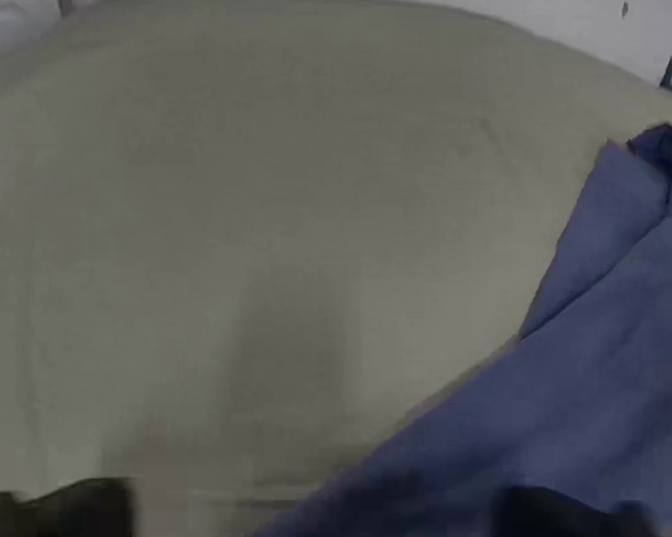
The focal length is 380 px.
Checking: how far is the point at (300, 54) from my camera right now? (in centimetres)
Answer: I'd estimate 38.9 cm.
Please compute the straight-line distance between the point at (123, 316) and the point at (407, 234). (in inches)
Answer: The distance is about 6.0 in.
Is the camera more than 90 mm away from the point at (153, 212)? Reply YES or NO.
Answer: YES
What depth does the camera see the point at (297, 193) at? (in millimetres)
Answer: I'd say 222 mm.
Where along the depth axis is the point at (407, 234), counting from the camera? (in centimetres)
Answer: Its depth is about 20.7 cm.
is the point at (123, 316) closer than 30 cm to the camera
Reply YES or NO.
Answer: YES
